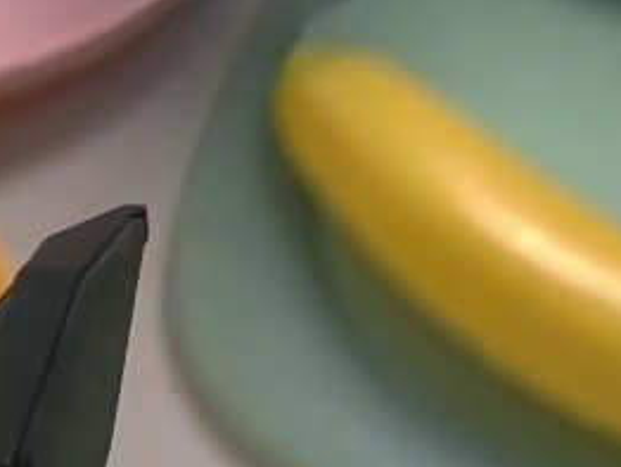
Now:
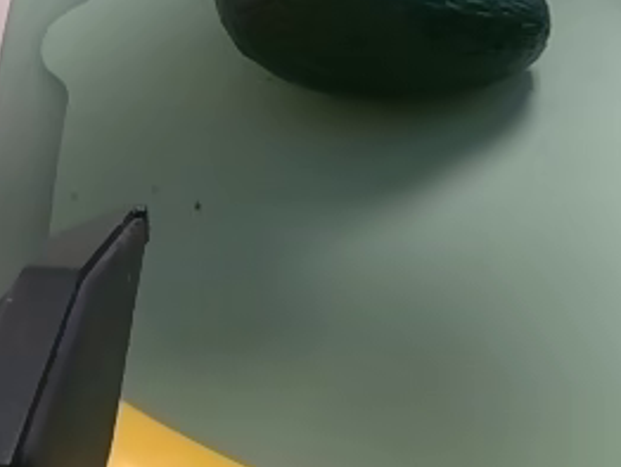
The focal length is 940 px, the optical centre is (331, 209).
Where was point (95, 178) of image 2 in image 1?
out of view
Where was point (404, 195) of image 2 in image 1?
out of view
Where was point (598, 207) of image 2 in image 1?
out of view
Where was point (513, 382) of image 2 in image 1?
out of view
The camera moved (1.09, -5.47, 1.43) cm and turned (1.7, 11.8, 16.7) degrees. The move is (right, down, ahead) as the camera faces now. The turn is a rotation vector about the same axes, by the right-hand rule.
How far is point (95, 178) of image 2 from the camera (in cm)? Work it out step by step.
Match in image 1: out of view, so can't triangulate
Depth by eye ≈ 25.2 cm
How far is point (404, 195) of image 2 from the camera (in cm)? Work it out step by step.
Match in image 1: out of view, so can't triangulate
Depth by eye ≈ 25.1 cm
